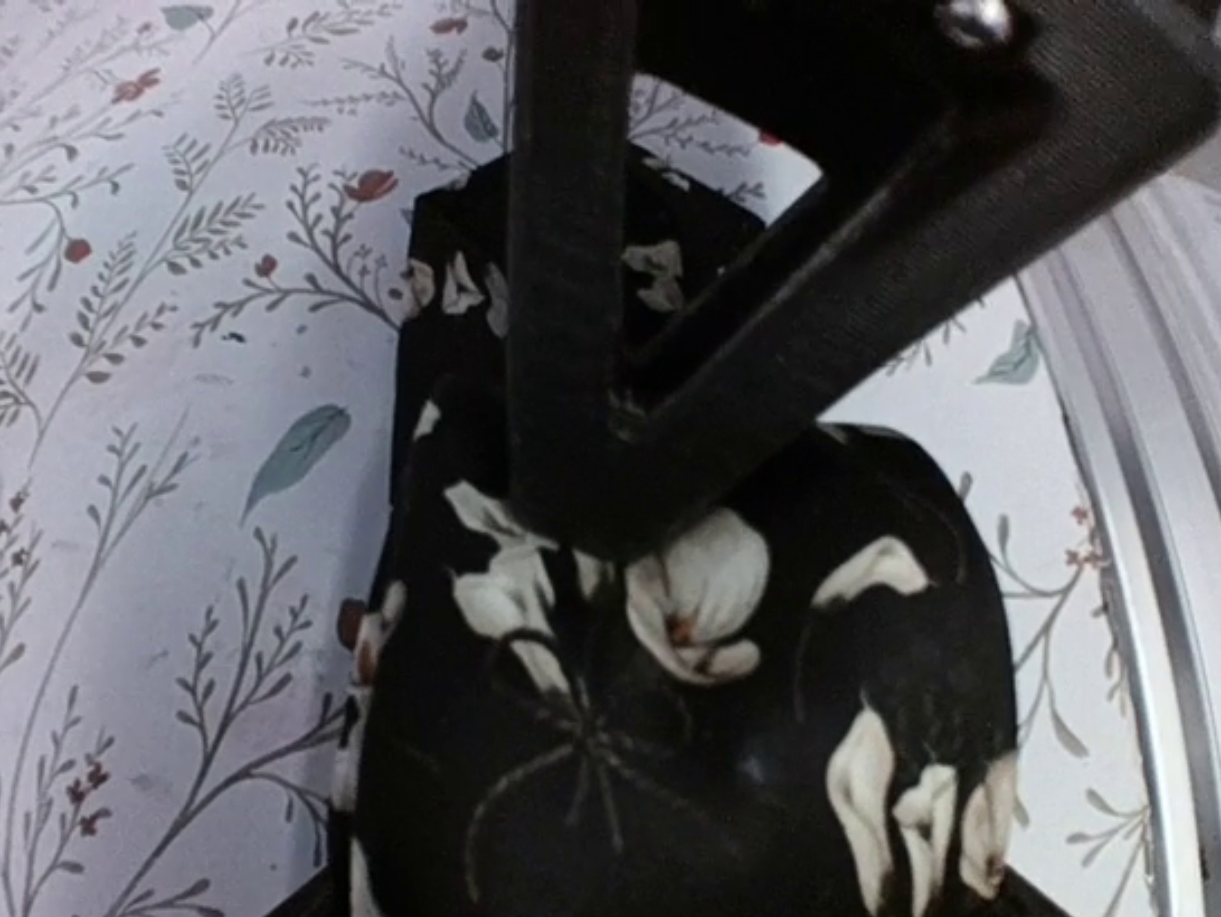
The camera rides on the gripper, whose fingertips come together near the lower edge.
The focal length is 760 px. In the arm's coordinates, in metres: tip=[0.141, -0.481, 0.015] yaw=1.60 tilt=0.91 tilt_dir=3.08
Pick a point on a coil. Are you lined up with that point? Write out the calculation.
Coil: at (671, 761)
Where the gripper would land if lowered vertically: (666, 912)
Error right in the picture ~ -0.003 m
Error up in the picture ~ 0.017 m
Picture right, in the arm's axes = (cos(yaw), sin(yaw)) = (cos(1.60), sin(1.60)) = (-0.029, 1.000)
Picture up, in the arm's axes = (-sin(yaw), cos(yaw)) = (-1.000, -0.029)
Move = error right * picture right + error up * picture up = -0.003 * (-0.029, 1.000) + 0.017 * (-1.000, -0.029) = (-0.017, -0.003) m
New position = tip + move = (0.141, -0.481) + (-0.017, -0.003) = (0.124, -0.484) m
Length of the move = sqrt((-0.017)**2 + (-0.003)**2) = 0.017 m
Lined up (within 0.02 m)? 0.017 < 0.02, so yes
